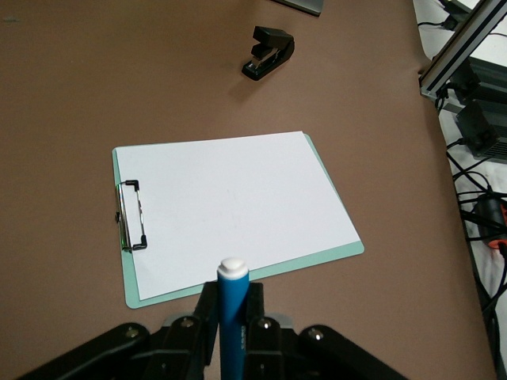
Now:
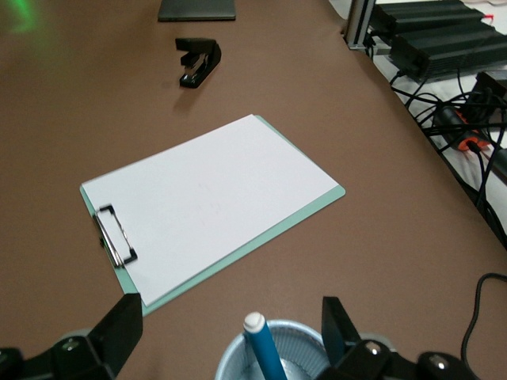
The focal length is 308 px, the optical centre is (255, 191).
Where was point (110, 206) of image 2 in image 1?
[136, 182]
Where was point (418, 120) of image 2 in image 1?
[460, 198]
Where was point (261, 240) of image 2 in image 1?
[267, 271]
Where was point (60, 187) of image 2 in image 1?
[95, 141]
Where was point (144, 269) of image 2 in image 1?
[149, 260]
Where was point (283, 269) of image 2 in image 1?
[279, 310]
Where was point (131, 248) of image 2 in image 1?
[143, 234]
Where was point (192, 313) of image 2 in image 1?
hidden
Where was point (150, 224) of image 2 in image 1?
[169, 215]
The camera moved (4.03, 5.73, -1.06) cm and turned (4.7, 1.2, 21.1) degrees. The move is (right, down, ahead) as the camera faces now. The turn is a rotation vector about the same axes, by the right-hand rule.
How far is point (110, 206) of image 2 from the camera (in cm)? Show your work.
Match in image 1: (136, 182)
Lens distortion: small
Without the rotation = (136, 182) rotated by (-4.7, -1.2, -21.1) degrees = (137, 252)
Shift in y = 252 − 206 = 46 px
Pixels from centre = 252 − 191 = 61 px
Depth = (focal length × move down − pixels from centre × move ahead) ÷ shift = (308 × 5.73 − 61 × (-1.06)) ÷ 46 = (1764.84 − (-64.66)) ÷ 46 = 1829.5 ÷ 46 = 39.8 cm
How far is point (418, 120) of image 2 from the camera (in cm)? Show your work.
Match in image 1: (460, 198)
Lens distortion: small
Without the rotation = (460, 198) rotated by (-4.7, -1.2, -21.1) degrees = (444, 151)
Shift in y = 151 − 120 = 31 px
Pixels from centre = 151 − 191 = -40 px
Depth = (focal length × move down − pixels from centre × move ahead) ÷ shift = (308 × 5.73 − (-40) × (-1.06)) ÷ 31 = (1764.84 − 42.4) ÷ 31 = 1722.44 ÷ 31 = 55.6 cm
